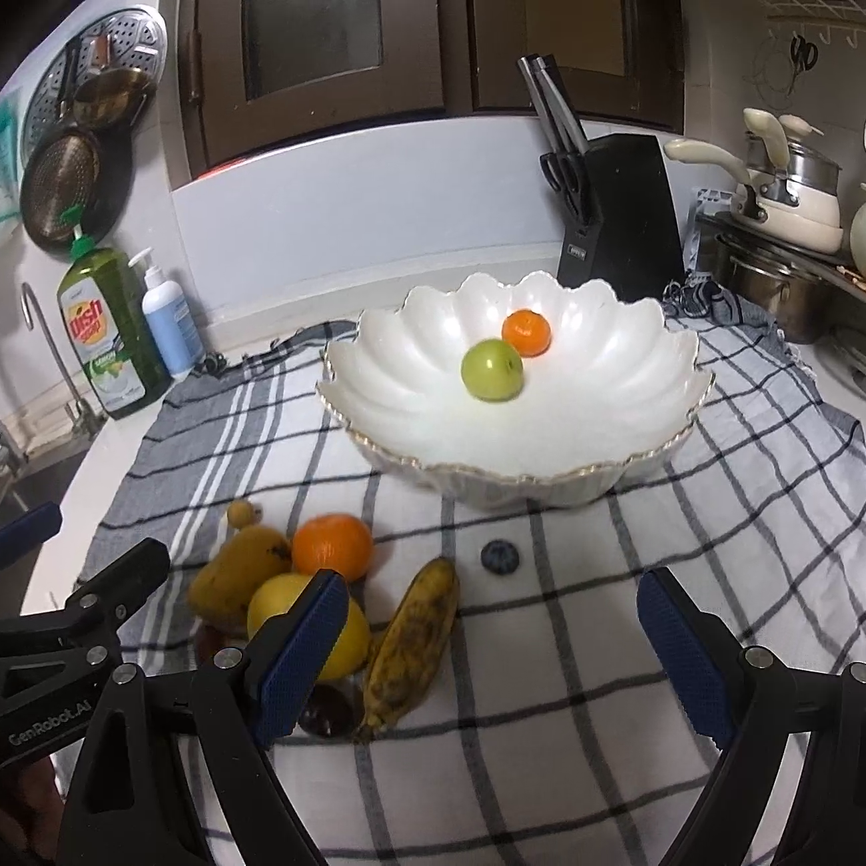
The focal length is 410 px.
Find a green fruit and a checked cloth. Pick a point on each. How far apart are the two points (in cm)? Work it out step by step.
Green fruit: pixel (491, 368), depth ≈ 30.7 cm
Checked cloth: pixel (551, 744), depth ≈ 15.6 cm
Difference in the image plane ≈ 20.2 cm
Depth difference = 30.7 - 15.6 = 15.1 cm
Total distance = sqrt(difference in the image plane^2 + depth difference^2) = sqrt(20.2^2 + 15.1^2) = 25.2 cm
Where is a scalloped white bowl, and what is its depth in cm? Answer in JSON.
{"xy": [603, 407], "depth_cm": 32.5}
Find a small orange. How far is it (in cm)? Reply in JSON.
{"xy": [336, 542], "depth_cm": 20.4}
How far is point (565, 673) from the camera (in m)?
0.182
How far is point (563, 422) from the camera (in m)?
0.316
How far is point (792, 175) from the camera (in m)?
0.312
